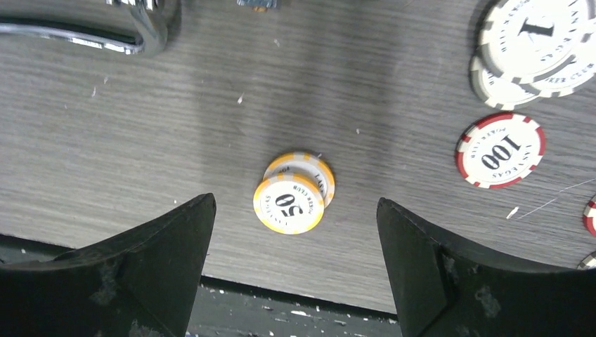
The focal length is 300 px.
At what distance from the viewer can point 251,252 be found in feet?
0.647

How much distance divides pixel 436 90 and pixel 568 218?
107 mm

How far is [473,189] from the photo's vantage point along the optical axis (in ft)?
0.531

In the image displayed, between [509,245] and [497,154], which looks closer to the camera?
[497,154]

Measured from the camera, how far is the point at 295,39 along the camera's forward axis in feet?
0.449

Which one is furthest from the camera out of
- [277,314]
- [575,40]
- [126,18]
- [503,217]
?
[277,314]

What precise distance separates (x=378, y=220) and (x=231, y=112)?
90 mm

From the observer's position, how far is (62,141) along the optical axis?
0.173 meters

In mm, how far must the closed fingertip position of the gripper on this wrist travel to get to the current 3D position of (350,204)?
40

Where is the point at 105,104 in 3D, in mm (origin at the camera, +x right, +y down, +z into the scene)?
(-103, -35, 160)

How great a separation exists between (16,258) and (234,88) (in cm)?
21.6

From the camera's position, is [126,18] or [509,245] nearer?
[126,18]

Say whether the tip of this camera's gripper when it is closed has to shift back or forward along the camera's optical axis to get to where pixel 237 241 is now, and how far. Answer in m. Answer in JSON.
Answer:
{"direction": "forward", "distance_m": 0.045}

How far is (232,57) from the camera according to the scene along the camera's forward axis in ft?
0.470

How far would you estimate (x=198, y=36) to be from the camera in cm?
14.0

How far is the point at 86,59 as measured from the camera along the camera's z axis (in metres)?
0.150

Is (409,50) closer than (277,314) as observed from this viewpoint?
Yes

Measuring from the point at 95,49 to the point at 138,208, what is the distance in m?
0.094

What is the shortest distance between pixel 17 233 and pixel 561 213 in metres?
0.343

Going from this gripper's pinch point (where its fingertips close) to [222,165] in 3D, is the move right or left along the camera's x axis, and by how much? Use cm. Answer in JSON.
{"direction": "left", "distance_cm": 4.0}

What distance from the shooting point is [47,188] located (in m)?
0.189

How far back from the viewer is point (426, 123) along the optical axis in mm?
148

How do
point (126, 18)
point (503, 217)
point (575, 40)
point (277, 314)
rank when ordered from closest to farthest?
point (575, 40)
point (126, 18)
point (503, 217)
point (277, 314)

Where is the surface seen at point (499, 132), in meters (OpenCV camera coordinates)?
(0.095, -0.018, 0.144)

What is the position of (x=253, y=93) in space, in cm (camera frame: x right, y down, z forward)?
(-2.3, -3.8, 15.0)

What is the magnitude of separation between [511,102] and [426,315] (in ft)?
0.345

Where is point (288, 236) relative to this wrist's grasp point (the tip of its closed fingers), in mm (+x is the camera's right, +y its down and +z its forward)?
(-4, 25, 39)
